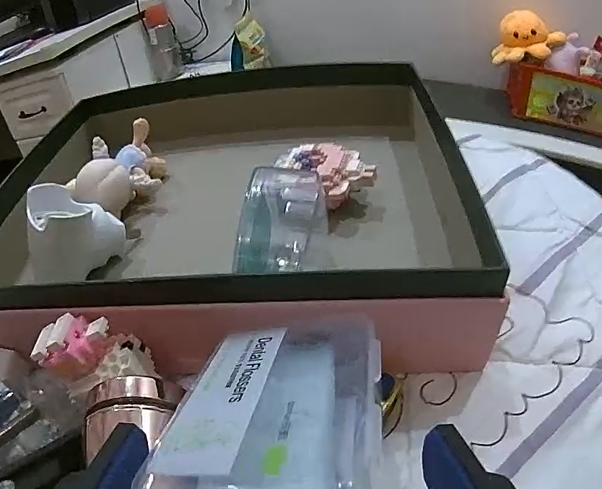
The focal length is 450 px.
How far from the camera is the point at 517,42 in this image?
0.979 meters

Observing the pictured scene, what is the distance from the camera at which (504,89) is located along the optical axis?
48.18 inches

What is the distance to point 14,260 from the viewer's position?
25.3cm

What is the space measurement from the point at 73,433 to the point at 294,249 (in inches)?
4.72

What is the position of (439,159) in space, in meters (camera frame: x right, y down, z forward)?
(0.081, -0.052, 0.252)

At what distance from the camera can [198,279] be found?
15.6 centimetres

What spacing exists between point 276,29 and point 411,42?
1.380 feet

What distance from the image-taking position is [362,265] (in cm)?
23.3

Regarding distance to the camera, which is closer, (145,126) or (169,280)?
(169,280)

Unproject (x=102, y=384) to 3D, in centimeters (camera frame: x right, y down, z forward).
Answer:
(-7.6, 5.1, 15.1)

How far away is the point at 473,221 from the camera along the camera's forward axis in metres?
0.187

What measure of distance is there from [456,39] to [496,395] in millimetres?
1275

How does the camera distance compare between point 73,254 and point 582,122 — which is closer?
point 73,254

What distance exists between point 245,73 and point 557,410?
0.310 meters

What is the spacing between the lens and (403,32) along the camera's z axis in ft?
3.983

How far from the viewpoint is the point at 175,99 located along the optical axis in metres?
0.347

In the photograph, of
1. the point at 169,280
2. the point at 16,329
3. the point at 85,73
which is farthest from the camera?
the point at 85,73

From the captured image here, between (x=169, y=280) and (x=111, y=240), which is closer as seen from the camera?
(x=169, y=280)

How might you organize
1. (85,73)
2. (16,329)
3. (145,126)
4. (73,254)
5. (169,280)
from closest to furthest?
(169,280) → (16,329) → (73,254) → (145,126) → (85,73)

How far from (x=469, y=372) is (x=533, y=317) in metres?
0.049

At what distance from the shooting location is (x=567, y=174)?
0.294 m

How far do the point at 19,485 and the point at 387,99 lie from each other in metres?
0.338

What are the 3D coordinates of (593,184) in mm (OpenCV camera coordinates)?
(734, -182, 947)
